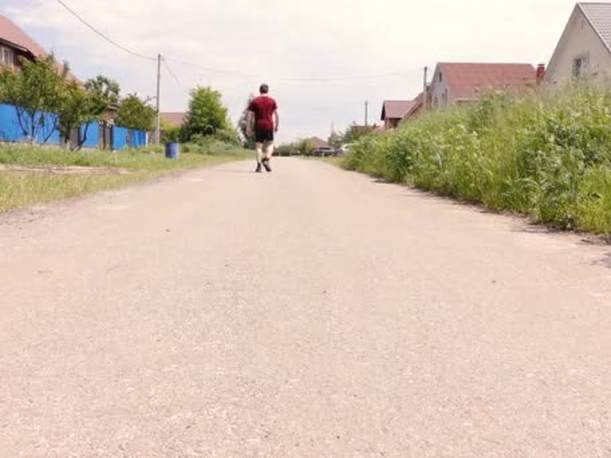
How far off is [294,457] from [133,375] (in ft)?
2.94

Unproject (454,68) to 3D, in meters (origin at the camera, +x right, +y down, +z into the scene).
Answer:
(11.87, -12.72, 55.59)

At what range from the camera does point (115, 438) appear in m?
2.12

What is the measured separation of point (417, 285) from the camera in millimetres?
4236

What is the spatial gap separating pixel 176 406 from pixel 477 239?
176 inches

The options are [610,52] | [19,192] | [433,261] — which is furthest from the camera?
[610,52]

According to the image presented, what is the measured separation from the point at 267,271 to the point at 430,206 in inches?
211

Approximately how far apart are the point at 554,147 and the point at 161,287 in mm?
5784

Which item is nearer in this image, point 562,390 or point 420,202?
point 562,390

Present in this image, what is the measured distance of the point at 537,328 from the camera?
3345mm

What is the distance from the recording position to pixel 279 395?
8.12ft

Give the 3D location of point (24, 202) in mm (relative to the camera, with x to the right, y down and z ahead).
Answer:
(-3528, -329, 8754)

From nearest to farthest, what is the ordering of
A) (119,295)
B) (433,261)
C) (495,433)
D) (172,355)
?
(495,433), (172,355), (119,295), (433,261)

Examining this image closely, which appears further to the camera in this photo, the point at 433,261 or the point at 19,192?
the point at 19,192

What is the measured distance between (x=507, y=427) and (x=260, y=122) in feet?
50.1

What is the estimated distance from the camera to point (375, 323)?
3.41m

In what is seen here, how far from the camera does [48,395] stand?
8.03ft

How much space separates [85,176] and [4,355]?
11675 mm

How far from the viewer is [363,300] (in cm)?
385

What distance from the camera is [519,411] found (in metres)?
2.34

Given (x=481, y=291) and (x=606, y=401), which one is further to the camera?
(x=481, y=291)

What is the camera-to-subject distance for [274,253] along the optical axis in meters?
5.24

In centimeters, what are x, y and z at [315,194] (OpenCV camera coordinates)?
(16, -55, 1120)
